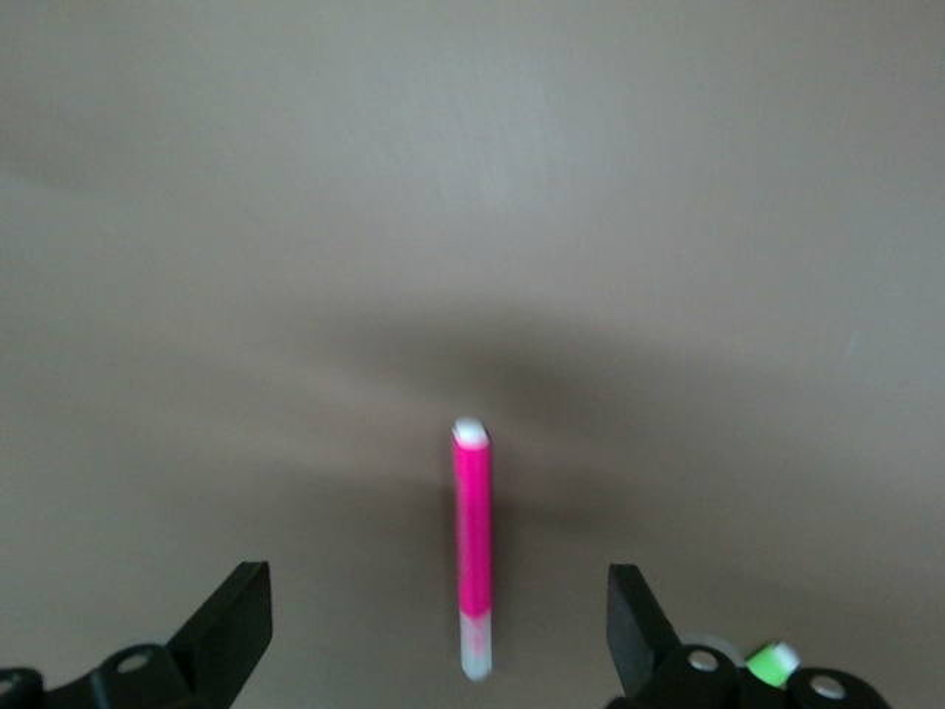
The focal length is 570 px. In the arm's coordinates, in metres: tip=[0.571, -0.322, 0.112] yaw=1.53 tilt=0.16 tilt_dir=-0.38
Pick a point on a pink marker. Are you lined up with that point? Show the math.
Pink marker: pixel (470, 442)
Where the gripper would land: (467, 438)
Gap right in the picture ≈ 0.002 m
Gap up in the picture ≈ -0.002 m
Picture right, in the arm's axes = (cos(yaw), sin(yaw)) = (cos(1.53), sin(1.53)) = (0.041, 0.999)
Picture up, in the arm's axes = (-sin(yaw), cos(yaw)) = (-0.999, 0.041)
Move = gap right × picture right + gap up × picture up = 0.002 × (0.041, 0.999) + (-0.002) × (-0.999, 0.041) = (0.002, 0.002) m
Goal = tip + move = (0.571, -0.322) + (0.002, 0.002) = (0.573, -0.320) m
Distance to move = √(0.002² + 0.002²) = 0.003 m
Lined up (within 0.02 m)? 0.003 < 0.02, so yes
